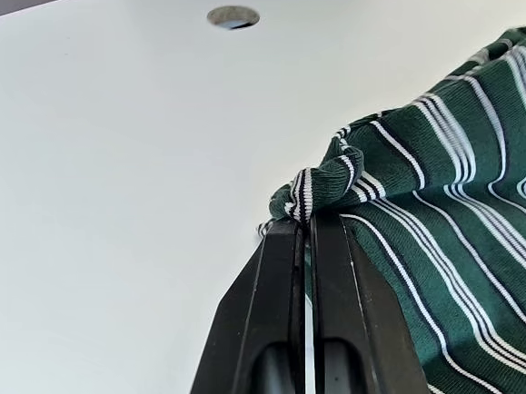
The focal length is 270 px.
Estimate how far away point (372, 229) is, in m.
0.104
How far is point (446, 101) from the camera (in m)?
0.110
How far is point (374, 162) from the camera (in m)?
0.107
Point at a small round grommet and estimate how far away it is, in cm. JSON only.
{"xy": [233, 15], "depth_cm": 31.3}
